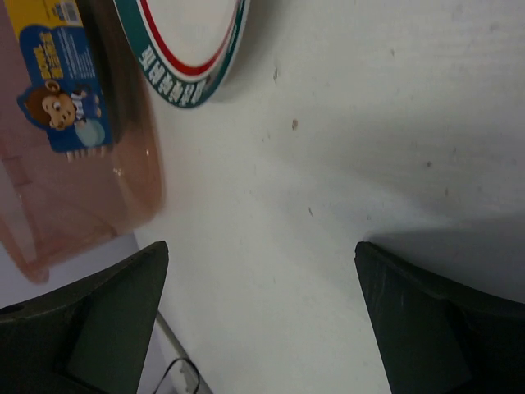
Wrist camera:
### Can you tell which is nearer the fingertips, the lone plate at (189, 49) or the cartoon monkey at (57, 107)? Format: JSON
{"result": "lone plate"}

